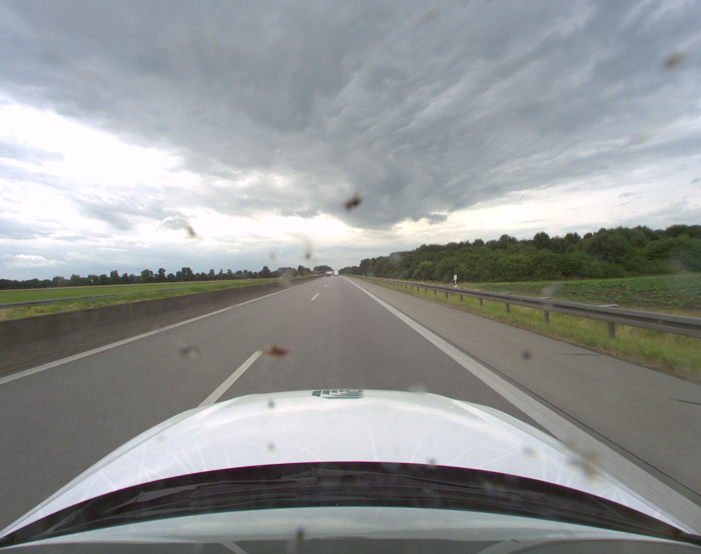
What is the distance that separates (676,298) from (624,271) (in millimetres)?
44642

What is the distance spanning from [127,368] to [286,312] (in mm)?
7529

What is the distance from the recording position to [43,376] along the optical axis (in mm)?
4765

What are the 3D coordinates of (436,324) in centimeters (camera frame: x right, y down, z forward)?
(240, 133, 909)

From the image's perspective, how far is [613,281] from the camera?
52981mm

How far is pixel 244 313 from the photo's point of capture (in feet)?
40.9

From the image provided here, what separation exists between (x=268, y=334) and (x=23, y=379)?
14.9 feet

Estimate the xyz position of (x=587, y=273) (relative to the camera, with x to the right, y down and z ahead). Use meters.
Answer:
(45.49, -0.66, 63.60)

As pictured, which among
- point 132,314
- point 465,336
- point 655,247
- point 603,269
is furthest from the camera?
point 655,247

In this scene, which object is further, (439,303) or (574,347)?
(439,303)

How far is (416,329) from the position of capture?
8391 millimetres

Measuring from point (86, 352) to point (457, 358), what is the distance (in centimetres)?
735

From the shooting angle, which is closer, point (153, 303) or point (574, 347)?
point (574, 347)

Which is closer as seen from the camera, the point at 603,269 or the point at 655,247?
the point at 603,269

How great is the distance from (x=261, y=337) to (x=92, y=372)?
11.0 feet

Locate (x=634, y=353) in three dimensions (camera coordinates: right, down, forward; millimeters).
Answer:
(4704, 1255, 5569)

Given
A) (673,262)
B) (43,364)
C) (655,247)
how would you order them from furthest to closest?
(655,247), (673,262), (43,364)

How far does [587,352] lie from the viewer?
19.5ft

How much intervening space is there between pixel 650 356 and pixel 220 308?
46.2 ft

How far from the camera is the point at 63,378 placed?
467 cm

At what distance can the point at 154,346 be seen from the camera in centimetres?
675

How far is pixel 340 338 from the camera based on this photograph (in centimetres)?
739

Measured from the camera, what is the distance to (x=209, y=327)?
30.5 feet
